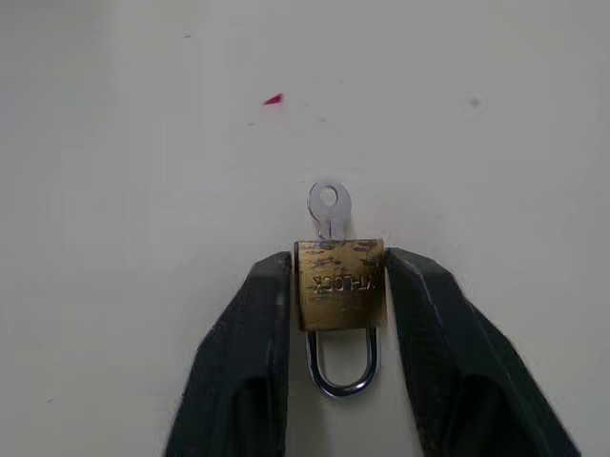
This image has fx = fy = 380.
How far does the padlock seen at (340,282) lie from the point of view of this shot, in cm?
9.5 centimeters

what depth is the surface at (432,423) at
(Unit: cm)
6.9 centimeters

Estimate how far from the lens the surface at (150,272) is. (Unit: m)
0.109 meters

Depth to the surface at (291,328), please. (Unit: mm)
102 millimeters

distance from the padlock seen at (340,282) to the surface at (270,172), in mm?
46 millimeters

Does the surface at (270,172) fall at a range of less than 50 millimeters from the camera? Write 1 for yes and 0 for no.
0

